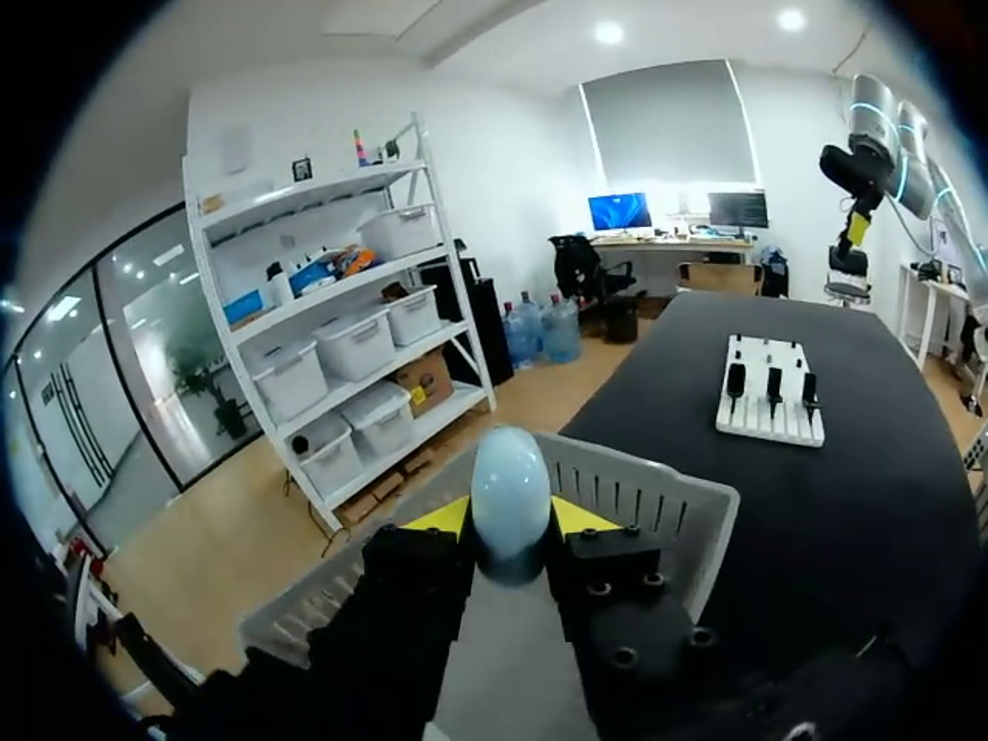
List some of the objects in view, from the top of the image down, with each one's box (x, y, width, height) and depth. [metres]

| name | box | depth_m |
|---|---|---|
| white storage shelf | [198, 161, 227, 86] | 1.101 |
| computer monitor | [709, 191, 60, 37] | 1.931 |
| computer monitor | [588, 193, 65, 39] | 2.775 |
| white plastic storage bin | [360, 204, 80, 57] | 1.313 |
| black office chair | [550, 235, 86, 69] | 2.325 |
| white storage shelf | [232, 247, 214, 99] | 1.124 |
| white plastic storage bin | [387, 286, 55, 60] | 1.506 |
| blue box | [224, 289, 40, 37] | 0.966 |
| black trash can | [602, 296, 36, 48] | 2.307 |
| white plastic storage bin | [315, 306, 82, 75] | 1.209 |
| white storage shelf | [278, 321, 190, 119] | 1.224 |
| white plastic storage bin | [253, 341, 76, 80] | 1.052 |
| cardboard box | [395, 349, 59, 69] | 1.741 |
| white plastic storage bin | [340, 381, 74, 76] | 1.385 |
| white storage shelf | [321, 381, 165, 133] | 1.860 |
| white plastic storage bin | [301, 412, 62, 88] | 1.266 |
| gray plastic basket | [239, 434, 500, 233] | 0.208 |

